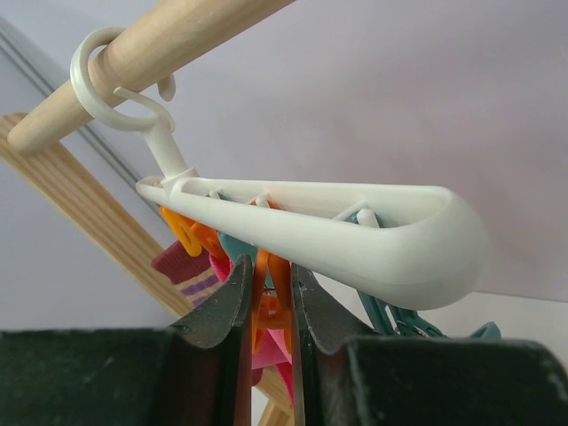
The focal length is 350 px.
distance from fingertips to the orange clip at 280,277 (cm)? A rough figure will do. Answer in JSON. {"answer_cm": 2}
